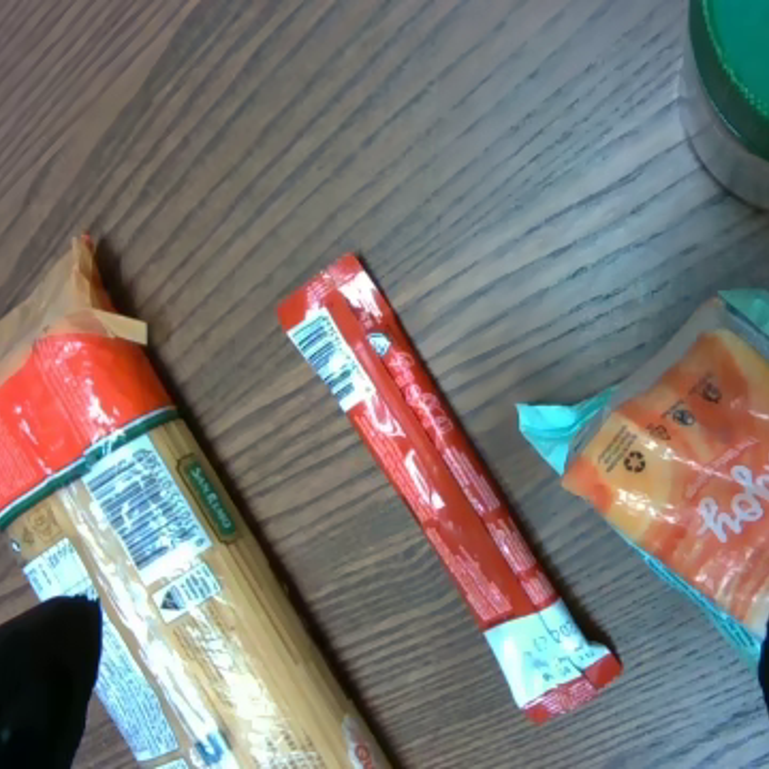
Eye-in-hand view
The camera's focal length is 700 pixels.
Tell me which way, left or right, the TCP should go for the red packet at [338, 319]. Aligning the TCP with the red packet at [338, 319] requires a shift to the left.
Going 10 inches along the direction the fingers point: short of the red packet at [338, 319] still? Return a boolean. False
